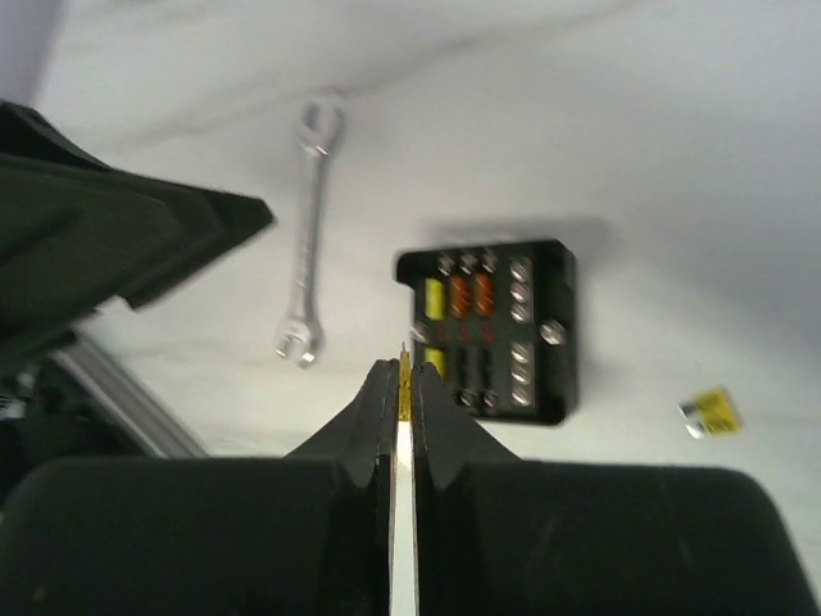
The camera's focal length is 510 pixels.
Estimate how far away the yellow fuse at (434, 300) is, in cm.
26.1
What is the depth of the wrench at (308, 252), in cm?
33.7
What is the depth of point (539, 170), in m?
0.27
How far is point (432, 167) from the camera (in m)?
0.29
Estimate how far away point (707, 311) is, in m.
0.23
